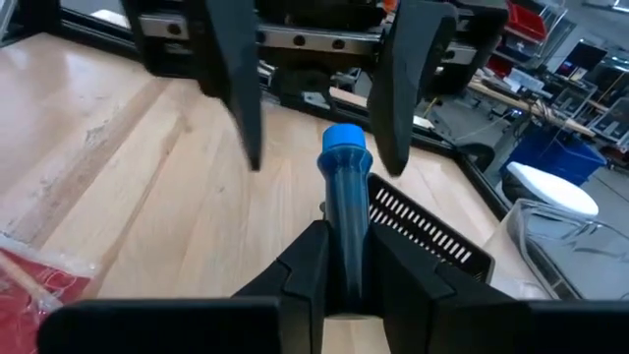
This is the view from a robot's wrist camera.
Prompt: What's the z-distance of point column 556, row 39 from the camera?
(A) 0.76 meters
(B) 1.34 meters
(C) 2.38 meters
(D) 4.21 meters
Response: D

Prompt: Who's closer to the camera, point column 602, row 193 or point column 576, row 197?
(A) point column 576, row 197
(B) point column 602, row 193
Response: A

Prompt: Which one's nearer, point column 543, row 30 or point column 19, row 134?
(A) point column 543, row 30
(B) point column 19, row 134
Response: B

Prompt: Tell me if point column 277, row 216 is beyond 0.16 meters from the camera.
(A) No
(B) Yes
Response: B

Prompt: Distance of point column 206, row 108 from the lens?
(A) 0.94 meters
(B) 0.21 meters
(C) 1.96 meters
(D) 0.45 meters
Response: D

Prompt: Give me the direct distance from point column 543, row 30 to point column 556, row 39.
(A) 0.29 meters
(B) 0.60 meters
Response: A

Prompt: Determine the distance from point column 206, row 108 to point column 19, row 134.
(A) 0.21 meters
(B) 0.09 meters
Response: A

